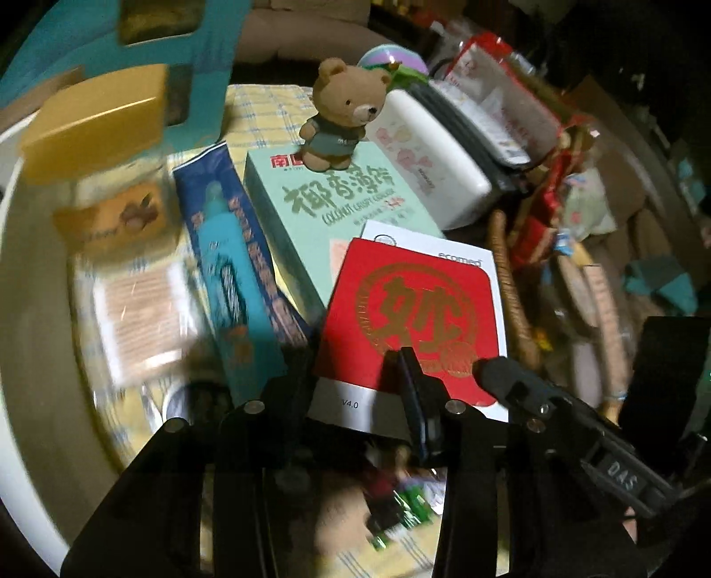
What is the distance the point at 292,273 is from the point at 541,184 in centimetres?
24.7

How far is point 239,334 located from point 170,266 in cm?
6.7

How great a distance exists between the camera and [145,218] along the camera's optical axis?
13.0cm

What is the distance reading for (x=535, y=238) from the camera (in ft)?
0.794

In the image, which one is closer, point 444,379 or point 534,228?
point 444,379

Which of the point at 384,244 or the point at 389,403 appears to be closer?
the point at 389,403

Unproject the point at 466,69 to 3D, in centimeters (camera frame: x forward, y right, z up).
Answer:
(26.8, 15.8, 30.4)

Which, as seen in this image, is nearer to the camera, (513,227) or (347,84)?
(347,84)

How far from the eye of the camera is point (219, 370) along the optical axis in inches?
5.63

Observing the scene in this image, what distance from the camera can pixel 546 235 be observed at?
0.771 feet

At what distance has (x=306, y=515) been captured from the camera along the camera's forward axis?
0.109m

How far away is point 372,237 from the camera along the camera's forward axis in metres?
0.187

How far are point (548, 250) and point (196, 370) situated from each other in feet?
1.118

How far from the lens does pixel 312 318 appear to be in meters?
0.173

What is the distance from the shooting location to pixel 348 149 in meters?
0.198

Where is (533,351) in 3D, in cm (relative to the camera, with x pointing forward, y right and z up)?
(18.2, 14.4, -5.2)

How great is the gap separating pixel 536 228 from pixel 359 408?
9.92 inches

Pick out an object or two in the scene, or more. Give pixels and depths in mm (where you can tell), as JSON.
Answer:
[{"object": "mint-green cracker box", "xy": [310, 200], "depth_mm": 190}, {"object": "white case", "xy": [431, 155], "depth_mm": 247}, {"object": "yellow-lidded jar", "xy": [102, 147]}, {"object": "white card", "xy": [351, 404], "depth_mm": 121}, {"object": "blue toothbrush pack", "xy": [231, 266], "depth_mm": 155}]
